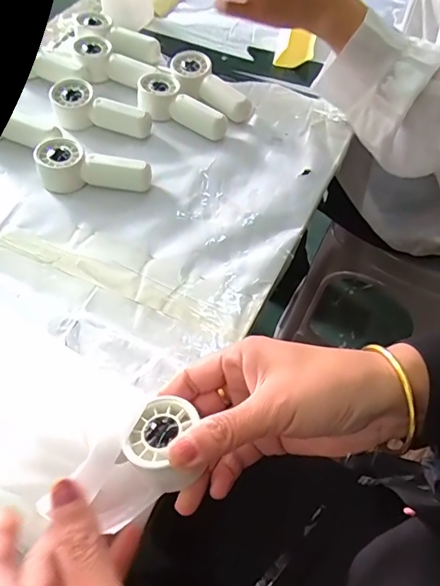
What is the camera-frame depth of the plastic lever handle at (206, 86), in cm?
54.7
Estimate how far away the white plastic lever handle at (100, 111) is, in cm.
51.8
